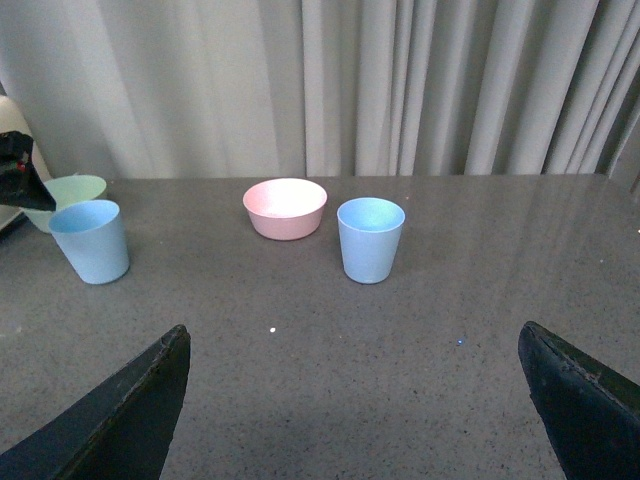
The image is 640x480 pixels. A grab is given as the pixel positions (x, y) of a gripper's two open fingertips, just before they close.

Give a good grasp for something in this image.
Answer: [[331, 232], [407, 238]]

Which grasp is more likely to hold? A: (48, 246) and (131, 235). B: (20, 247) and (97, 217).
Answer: A

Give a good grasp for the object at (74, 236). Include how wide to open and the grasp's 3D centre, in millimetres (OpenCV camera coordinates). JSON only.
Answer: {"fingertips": [[49, 248], [131, 225]], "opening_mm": 90, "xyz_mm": [-269, -10, 466]}

